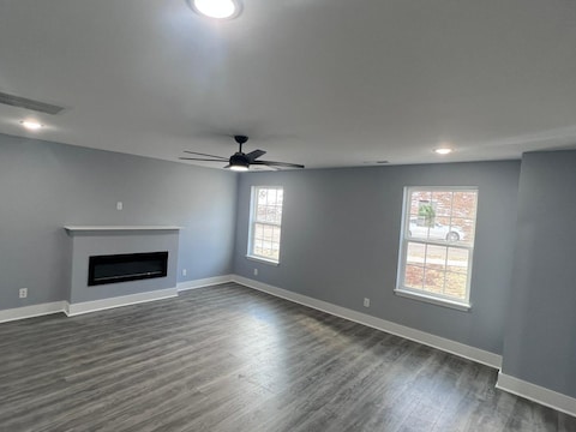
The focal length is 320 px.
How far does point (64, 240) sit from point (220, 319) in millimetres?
2566

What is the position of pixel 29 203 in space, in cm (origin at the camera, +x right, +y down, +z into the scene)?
(-352, -17, 415)

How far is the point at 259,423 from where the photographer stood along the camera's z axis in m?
2.58

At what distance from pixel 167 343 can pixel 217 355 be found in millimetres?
680

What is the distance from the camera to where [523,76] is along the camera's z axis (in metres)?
1.63

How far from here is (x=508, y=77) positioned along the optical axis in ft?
5.43

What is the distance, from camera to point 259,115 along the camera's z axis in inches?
100.0

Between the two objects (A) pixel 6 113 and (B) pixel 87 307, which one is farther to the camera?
(B) pixel 87 307

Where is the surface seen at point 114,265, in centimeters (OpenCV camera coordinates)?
(-274, 78, 490)

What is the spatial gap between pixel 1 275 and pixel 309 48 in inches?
190

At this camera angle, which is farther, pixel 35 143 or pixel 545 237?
pixel 35 143

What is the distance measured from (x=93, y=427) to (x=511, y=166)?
16.0 ft

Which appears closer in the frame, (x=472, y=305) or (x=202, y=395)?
(x=202, y=395)

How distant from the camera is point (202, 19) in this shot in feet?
4.02

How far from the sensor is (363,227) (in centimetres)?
512

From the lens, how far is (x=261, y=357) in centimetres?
370

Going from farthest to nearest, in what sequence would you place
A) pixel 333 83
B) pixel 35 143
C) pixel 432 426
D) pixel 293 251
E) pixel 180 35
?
pixel 293 251
pixel 35 143
pixel 432 426
pixel 333 83
pixel 180 35

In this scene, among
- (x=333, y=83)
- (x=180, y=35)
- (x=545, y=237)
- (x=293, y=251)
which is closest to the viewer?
(x=180, y=35)

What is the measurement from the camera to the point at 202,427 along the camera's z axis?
2.46 metres

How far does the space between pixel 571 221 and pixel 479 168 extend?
116 cm

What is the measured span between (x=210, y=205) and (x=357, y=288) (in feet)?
10.6

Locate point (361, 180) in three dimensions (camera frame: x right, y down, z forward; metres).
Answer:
(1.15, -0.56, 5.18)

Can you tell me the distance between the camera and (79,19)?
4.06 ft
